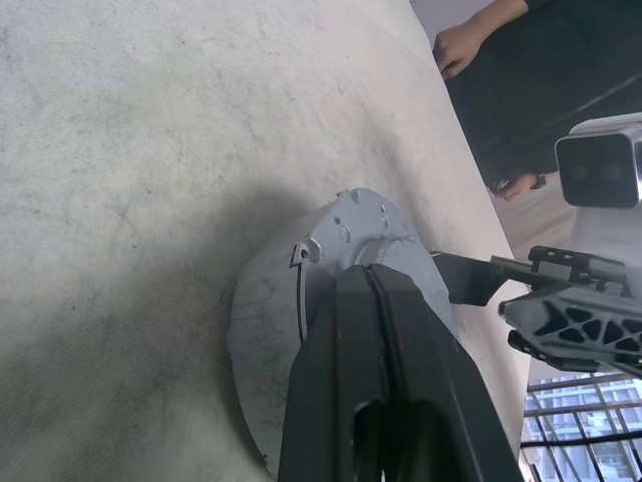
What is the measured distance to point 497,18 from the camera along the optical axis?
0.840m

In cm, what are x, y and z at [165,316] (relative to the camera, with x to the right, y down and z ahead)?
(-3.8, 1.8, 9.6)

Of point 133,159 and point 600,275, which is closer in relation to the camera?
point 133,159

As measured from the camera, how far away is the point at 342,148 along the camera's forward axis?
0.693ft

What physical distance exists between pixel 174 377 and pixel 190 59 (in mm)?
105

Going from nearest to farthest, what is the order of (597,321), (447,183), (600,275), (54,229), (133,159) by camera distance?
(54,229), (133,159), (597,321), (600,275), (447,183)

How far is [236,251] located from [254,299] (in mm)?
31

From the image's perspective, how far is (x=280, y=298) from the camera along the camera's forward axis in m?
0.091

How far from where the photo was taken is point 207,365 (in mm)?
101

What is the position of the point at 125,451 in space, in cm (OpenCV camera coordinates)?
(-3.9, 4.2, 7.9)

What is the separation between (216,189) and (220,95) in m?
0.040

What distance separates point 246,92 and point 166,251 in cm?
8.4

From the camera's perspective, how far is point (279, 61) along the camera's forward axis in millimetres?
185

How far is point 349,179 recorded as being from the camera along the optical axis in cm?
20.6

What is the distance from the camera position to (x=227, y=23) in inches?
6.27

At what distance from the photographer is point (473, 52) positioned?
86.5 cm

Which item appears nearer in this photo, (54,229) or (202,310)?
(54,229)

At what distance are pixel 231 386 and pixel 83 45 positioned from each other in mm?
98

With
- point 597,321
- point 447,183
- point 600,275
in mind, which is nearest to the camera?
point 597,321

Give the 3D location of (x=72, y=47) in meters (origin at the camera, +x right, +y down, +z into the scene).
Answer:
(-0.062, -0.050, 0.098)

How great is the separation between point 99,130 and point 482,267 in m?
0.205

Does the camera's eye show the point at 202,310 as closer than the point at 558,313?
Yes

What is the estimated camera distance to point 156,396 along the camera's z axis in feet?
0.289
